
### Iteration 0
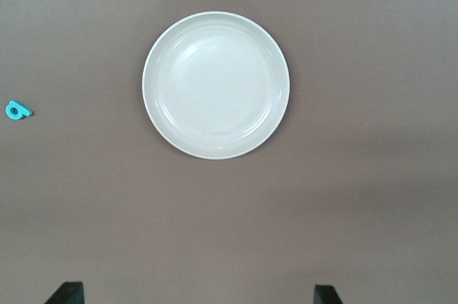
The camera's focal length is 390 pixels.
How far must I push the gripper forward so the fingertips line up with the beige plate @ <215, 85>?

396 millimeters


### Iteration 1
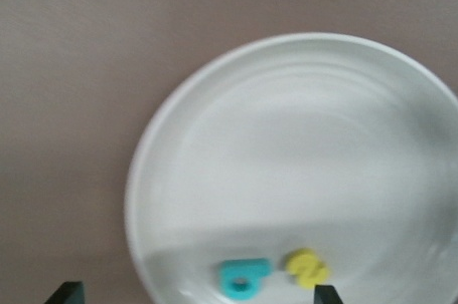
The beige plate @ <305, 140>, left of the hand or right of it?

right

